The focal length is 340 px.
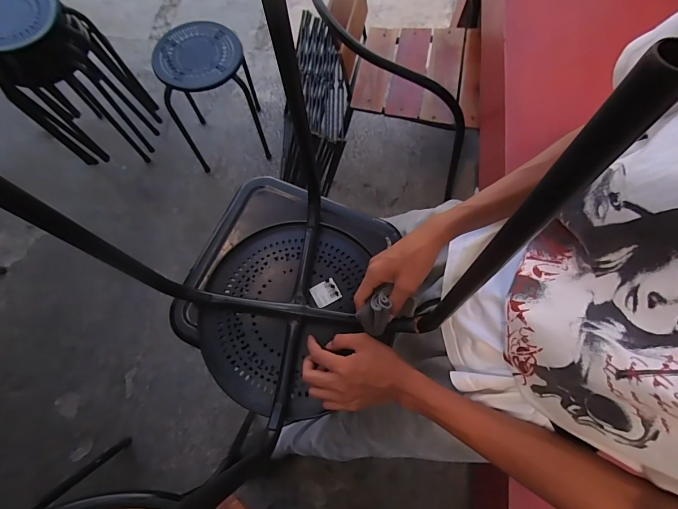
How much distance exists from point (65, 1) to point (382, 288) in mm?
2759

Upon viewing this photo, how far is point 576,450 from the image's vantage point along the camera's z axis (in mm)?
335

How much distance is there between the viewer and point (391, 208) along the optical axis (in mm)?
1405

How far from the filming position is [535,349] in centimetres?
29.9

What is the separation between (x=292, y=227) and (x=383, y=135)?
109.6cm

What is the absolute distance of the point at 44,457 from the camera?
3.832 ft

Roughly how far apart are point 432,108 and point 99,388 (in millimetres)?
1412

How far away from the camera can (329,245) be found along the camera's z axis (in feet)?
1.81

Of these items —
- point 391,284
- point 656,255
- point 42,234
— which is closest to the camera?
point 656,255

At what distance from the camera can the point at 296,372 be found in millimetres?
485

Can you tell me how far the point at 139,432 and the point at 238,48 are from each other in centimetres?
127.9

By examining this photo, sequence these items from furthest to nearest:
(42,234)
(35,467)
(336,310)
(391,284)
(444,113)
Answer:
(42,234)
(35,467)
(444,113)
(336,310)
(391,284)

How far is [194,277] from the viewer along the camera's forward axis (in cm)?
53.3

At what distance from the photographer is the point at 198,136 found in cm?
152.4

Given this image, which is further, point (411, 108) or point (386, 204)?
point (386, 204)

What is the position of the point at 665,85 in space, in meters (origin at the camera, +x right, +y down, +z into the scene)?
(0.109, -0.056, 0.114)

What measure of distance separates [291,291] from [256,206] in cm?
15.3

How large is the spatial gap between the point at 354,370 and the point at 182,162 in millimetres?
1353

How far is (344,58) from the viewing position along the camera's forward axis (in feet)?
3.16

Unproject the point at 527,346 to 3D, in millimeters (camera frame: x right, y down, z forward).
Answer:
(171, 83, 309)

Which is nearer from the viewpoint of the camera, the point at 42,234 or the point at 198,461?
the point at 198,461

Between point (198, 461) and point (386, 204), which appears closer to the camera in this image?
point (198, 461)

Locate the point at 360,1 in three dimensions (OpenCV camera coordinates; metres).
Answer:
(0.064, -0.765, 1.034)
